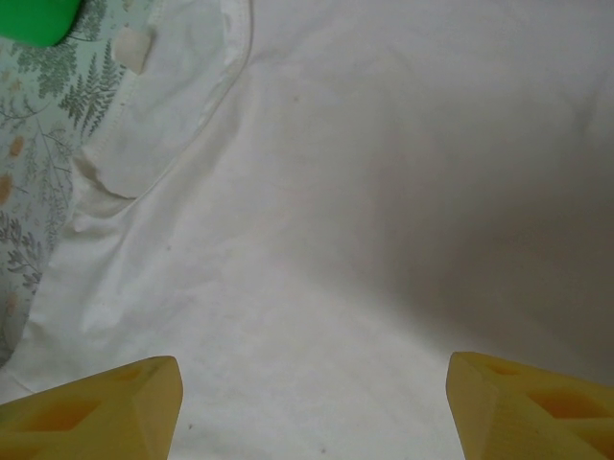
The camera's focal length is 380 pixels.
Operator: What depth does the camera see the point at 71,311 at? No need to be exact. Reply in plain English.
Robot: The depth of the point at 71,311 is 0.24 meters.
Operator: Please estimate how far the point at 99,61 lies from the point at 226,283. No need to be exact. Reply in plain English.
Robot: A string stretched from the point at 99,61 to the point at 226,283 would measure 0.22 meters.
Operator: Distance of the point at 199,40 from the lens? No need to be exact. Reply in plain English.
Robot: In this image, the depth of the point at 199,40 is roughly 0.23 meters.
Operator: Along the viewing direction, how far away is the point at 351,397? No need to be exact. Reply in plain English.
Robot: The camera is separated from the point at 351,397 by 0.15 meters.
Operator: Range to the point at 226,283? No need to be exact. Reply in plain English.
Robot: From the lens, the point at 226,283 is about 0.18 meters away.
